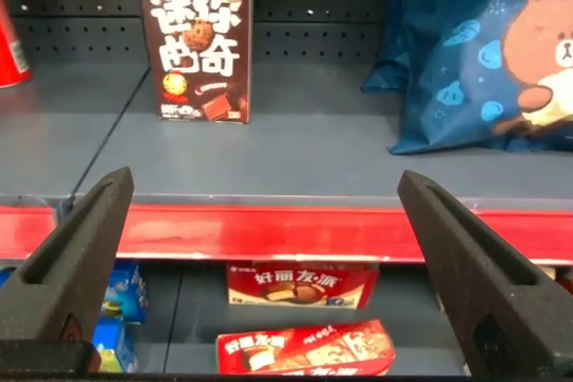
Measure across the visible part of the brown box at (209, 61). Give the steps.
True size ≈ 9.2 cm
Edge pixels: (151, 61), (249, 61)
Apparent size = 249 − 151 = 98 px
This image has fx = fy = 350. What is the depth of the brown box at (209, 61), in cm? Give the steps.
Depth = focal length × true size / apparent size = 350 × 9.2 / 98 = 32.9 cm
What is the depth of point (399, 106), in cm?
38.5
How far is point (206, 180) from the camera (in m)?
0.274
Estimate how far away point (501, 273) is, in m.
0.080
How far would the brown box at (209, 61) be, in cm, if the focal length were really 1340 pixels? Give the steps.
Depth = focal length × true size / apparent size = 1340 × 9.2 / 98 = 125.8 cm
